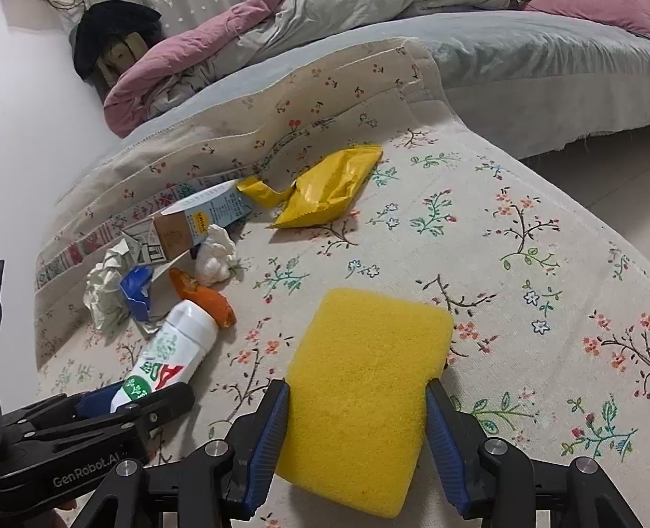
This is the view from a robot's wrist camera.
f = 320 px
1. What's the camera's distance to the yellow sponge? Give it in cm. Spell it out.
Eleven centimetres.
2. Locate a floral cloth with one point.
562,263
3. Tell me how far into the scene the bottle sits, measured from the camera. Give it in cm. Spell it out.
Eighteen centimetres.
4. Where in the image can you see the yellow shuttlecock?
No yellow shuttlecock visible.
